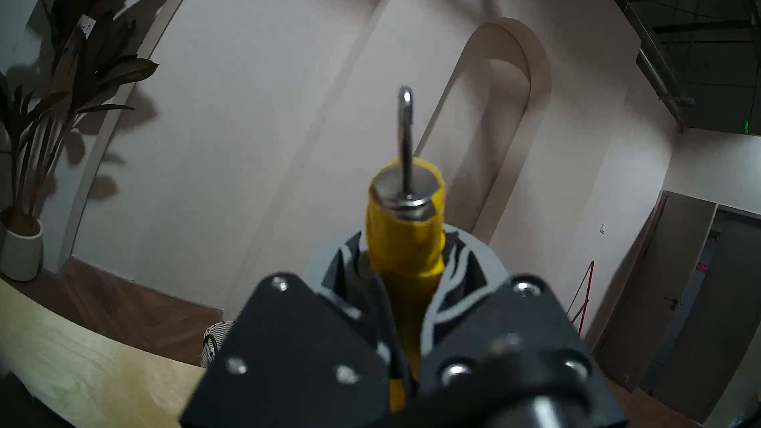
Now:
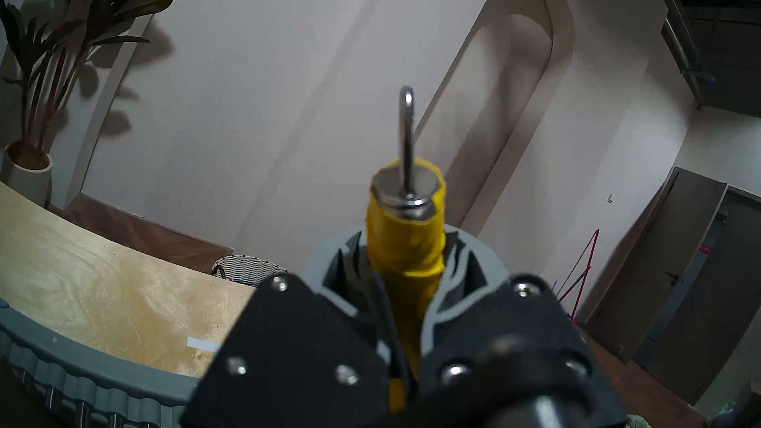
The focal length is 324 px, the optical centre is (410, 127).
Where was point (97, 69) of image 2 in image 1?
[83, 136]
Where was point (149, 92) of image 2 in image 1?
[135, 156]
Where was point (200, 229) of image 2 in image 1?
[190, 291]
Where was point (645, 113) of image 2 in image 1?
[628, 141]
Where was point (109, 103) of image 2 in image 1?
[96, 168]
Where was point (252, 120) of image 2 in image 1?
[238, 179]
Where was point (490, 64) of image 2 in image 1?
[472, 109]
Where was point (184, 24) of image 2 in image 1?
[168, 89]
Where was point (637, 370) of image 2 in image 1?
[645, 397]
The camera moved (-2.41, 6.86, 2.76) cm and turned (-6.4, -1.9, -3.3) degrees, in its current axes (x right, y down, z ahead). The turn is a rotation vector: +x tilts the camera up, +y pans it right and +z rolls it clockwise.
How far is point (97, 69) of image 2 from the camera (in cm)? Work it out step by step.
In image 1: (83, 136)
Lens distortion: too large to triangulate
Estimated depth ≈ 104.0 cm
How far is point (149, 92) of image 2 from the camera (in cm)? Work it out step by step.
In image 1: (135, 156)
Lens distortion: too large to triangulate
Estimated depth ≈ 130.0 cm
